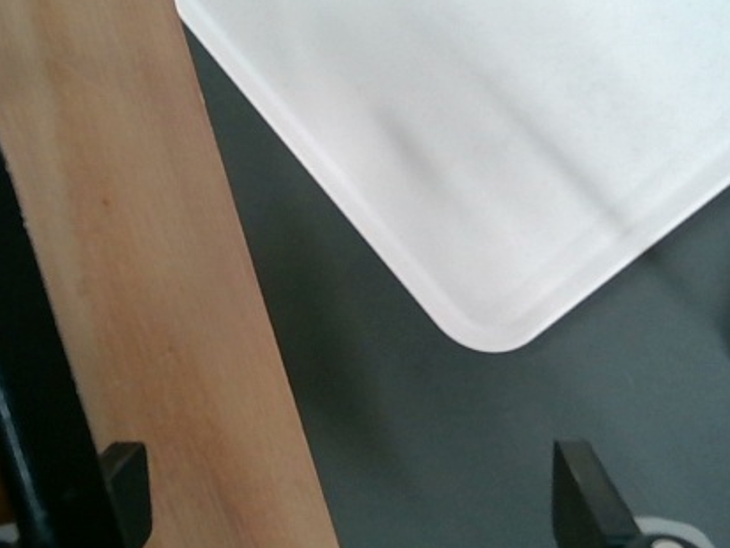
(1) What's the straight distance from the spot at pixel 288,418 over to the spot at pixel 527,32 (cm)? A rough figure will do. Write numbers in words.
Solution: twenty centimetres
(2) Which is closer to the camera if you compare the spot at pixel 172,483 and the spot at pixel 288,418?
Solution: the spot at pixel 172,483
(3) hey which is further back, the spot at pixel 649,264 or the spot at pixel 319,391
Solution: the spot at pixel 319,391
